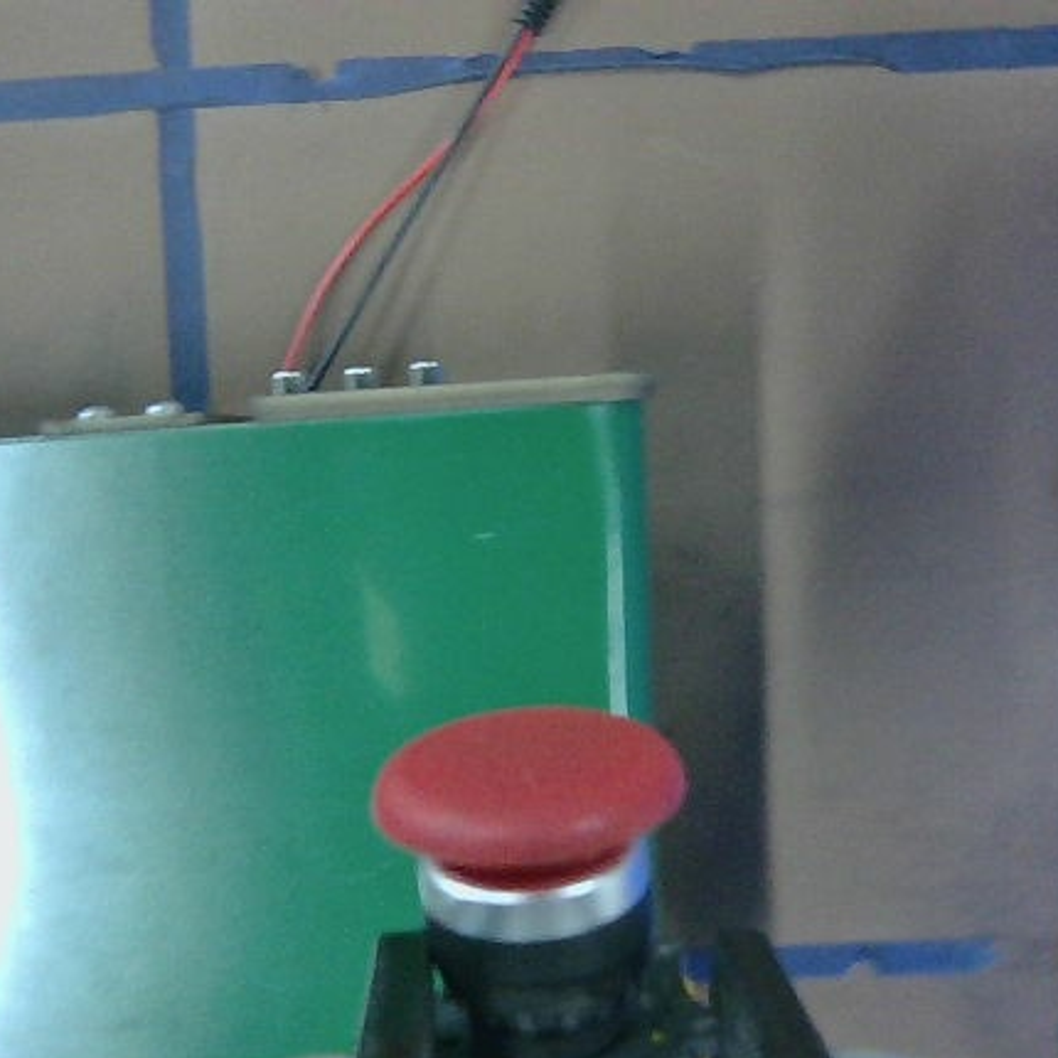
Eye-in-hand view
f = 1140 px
In the real world, how wide is the red-capped button?
1: 6.0 cm
2: 1.9 cm
3: 2.8 cm
4: 4.1 cm
4

Depth reading at the red-capped button?
1: 14.8 cm
2: 31.7 cm
1

